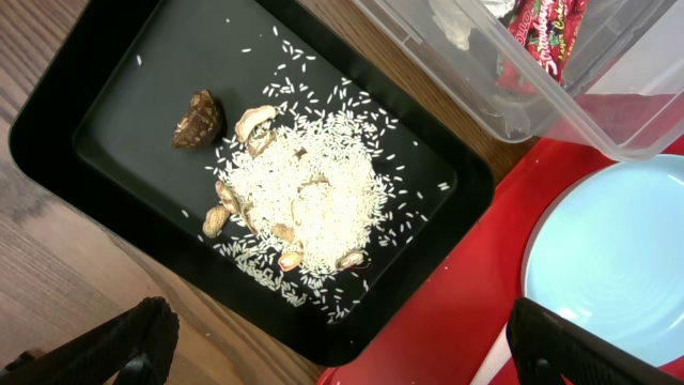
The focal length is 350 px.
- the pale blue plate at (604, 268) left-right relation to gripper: right
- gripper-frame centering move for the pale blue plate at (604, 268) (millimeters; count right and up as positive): (221, -112)
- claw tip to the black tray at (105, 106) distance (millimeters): 245
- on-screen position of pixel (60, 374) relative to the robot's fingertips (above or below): below
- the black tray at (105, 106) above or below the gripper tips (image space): above
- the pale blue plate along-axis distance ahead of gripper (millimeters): 162
